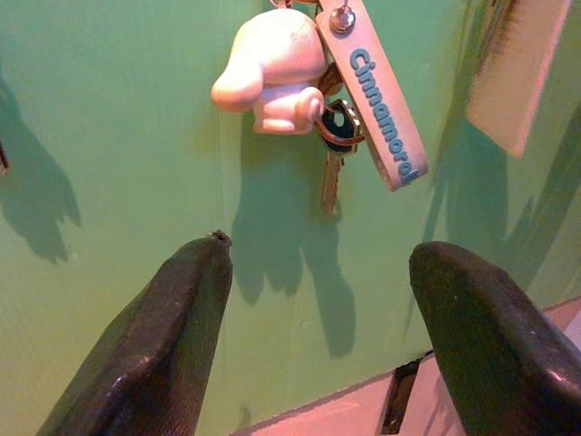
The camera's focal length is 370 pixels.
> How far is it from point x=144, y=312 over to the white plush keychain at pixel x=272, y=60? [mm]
77 millimetres
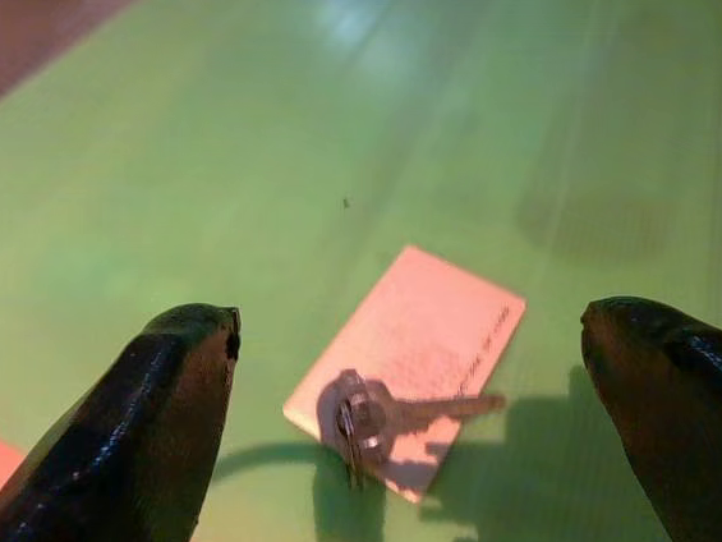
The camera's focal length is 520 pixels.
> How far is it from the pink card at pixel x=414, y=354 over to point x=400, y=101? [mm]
137 millimetres
